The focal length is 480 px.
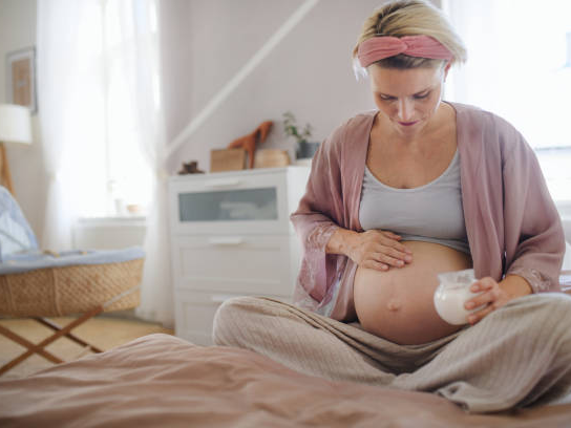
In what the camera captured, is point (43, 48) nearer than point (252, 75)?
No

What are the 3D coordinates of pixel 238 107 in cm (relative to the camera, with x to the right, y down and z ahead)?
(-31, -70, 315)

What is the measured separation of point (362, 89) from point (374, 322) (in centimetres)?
175

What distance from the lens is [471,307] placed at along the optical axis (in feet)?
2.79

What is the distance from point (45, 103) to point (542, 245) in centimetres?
386

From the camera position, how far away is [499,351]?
77 centimetres

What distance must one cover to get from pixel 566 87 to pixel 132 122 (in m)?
2.90

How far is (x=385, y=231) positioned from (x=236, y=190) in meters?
1.41

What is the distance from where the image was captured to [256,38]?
120 inches

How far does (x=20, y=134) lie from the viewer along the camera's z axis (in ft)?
12.4

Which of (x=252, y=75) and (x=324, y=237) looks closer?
(x=324, y=237)

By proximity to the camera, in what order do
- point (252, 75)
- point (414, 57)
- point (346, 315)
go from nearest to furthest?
point (414, 57) < point (346, 315) < point (252, 75)

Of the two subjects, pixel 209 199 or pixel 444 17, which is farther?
pixel 209 199

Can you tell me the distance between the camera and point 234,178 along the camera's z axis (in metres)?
2.53

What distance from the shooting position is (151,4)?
3304 millimetres

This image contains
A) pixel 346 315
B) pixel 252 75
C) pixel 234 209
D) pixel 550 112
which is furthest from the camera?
pixel 252 75

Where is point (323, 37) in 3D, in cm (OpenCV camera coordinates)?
(22, -102, 276)

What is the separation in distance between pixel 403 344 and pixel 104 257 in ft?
5.42

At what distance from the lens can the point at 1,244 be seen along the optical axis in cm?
249

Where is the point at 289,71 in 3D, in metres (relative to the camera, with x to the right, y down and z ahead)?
(0.02, -0.87, 2.92)

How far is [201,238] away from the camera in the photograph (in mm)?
2665

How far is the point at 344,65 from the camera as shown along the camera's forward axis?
270 cm

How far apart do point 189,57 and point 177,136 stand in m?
0.57
